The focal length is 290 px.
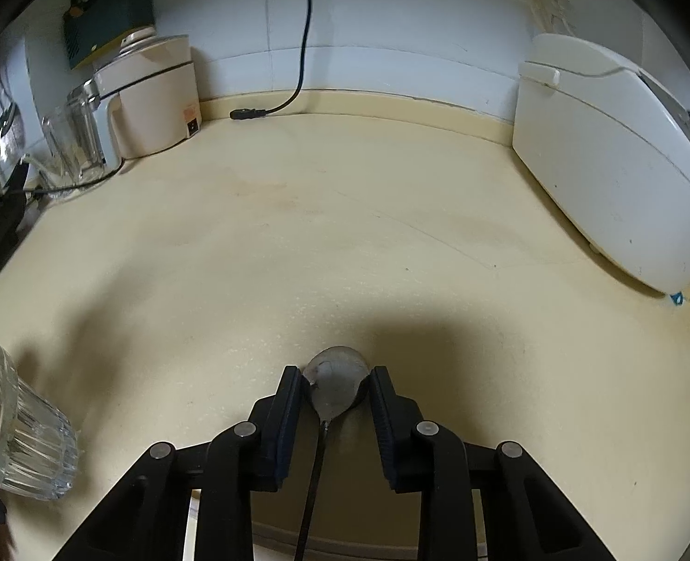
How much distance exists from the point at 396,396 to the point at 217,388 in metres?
0.09

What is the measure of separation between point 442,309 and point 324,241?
0.09 m

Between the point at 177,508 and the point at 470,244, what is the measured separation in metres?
0.23

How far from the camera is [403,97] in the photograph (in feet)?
1.26

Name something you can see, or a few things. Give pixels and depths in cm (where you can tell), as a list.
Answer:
- white rice cooker (615, 172)
- cream appliance (151, 107): 29.0 cm
- tumbler (12, 428)
- metal spoon (337, 381): 11.5 cm
- loose power plug (248, 113): 41.0 cm

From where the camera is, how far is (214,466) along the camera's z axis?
5.6 centimetres

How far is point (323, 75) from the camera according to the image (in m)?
0.38

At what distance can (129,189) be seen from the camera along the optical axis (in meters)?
0.28

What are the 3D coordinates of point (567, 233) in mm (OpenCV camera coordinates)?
(231, -54, 228)

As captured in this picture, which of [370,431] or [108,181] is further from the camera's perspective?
[108,181]

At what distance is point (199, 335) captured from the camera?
142 millimetres

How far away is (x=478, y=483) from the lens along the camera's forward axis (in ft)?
0.20

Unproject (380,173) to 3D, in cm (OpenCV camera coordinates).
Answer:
(3.6, -10.8, 27.3)

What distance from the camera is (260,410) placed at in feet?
0.29

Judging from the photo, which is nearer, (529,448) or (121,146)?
(529,448)

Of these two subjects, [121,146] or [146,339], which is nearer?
[146,339]

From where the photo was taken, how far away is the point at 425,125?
0.41 meters

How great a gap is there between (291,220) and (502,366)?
17.7 centimetres
